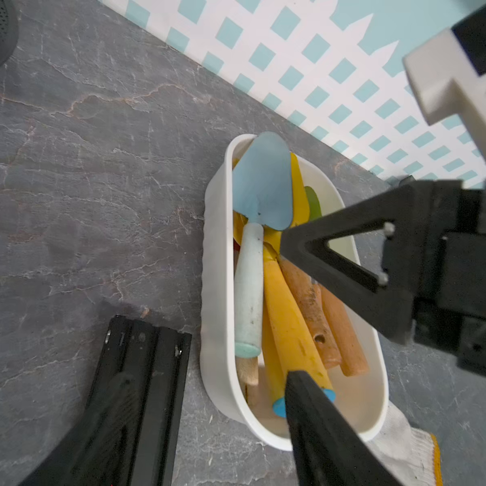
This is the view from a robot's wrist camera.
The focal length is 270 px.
- The white smooth plastic rectangular tub at (361, 392): left or right of the hand?
- right
- The white smooth plastic rectangular tub at (361, 392): how far in front of the fingers, along the direction the hand points?
- 87mm
- wrist camera: gripper needs up or down to point at the white smooth plastic rectangular tub at (361, 392)?
- down
